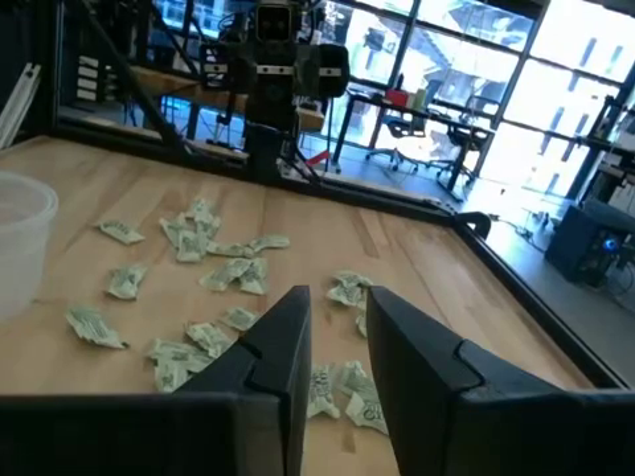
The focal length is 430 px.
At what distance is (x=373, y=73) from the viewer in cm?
441.9

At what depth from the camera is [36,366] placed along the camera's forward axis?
275 mm

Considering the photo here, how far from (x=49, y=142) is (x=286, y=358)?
743mm

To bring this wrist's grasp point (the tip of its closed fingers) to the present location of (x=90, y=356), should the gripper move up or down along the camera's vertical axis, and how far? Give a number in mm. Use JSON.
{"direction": "down", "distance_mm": 65}

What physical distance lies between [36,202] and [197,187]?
0.333 meters

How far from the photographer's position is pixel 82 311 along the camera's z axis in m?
0.321

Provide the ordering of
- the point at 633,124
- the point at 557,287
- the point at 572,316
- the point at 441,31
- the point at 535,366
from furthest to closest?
the point at 441,31 → the point at 633,124 → the point at 557,287 → the point at 572,316 → the point at 535,366

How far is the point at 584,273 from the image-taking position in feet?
10.819

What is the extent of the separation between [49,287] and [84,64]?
148.9 centimetres

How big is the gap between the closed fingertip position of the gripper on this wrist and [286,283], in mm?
355

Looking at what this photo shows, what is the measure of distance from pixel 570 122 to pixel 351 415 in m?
5.211

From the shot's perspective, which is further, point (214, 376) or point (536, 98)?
point (536, 98)

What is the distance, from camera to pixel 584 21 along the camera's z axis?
4.321m

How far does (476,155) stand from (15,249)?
4852mm

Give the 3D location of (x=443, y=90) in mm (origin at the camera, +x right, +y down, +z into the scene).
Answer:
(1302, -1522, 4470)

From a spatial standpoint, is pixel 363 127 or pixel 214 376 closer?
pixel 214 376

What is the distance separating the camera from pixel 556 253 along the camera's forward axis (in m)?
3.486

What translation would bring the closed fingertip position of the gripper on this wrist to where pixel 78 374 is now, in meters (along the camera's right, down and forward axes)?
(-0.165, 0.072, 0.169)

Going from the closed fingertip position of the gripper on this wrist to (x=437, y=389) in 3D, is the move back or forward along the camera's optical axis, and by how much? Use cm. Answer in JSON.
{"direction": "back", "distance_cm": 4.5}

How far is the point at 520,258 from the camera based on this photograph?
3.459m

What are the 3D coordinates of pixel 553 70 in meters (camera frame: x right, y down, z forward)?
(2.422, -1.716, 4.449)

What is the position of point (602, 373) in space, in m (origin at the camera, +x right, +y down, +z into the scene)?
(0.286, 0.136, 0.438)

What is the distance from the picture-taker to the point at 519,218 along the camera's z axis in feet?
13.904

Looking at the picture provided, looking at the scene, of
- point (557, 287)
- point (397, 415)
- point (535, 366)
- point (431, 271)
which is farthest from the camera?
point (557, 287)

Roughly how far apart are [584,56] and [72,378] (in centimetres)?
540.0

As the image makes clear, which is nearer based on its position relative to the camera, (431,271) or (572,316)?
(431,271)

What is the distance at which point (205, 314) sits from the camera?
37.6 centimetres
